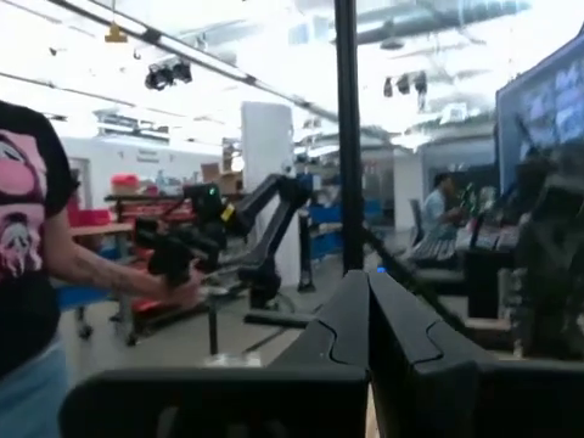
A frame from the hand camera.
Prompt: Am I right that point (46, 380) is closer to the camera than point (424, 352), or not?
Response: no

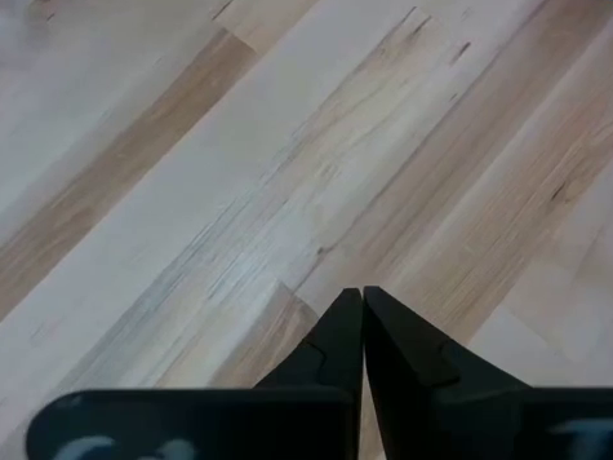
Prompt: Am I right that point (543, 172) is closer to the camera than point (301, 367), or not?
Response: no

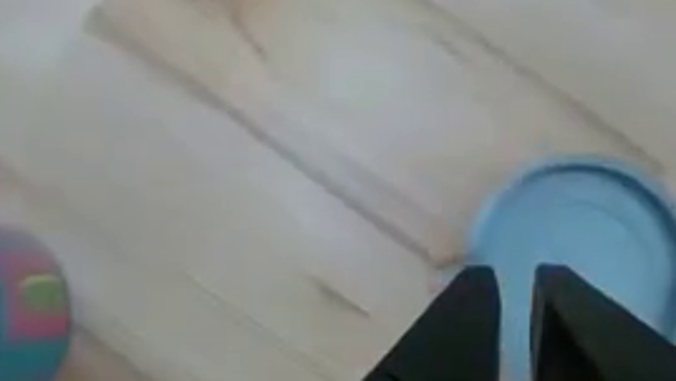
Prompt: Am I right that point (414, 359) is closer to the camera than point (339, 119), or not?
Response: yes

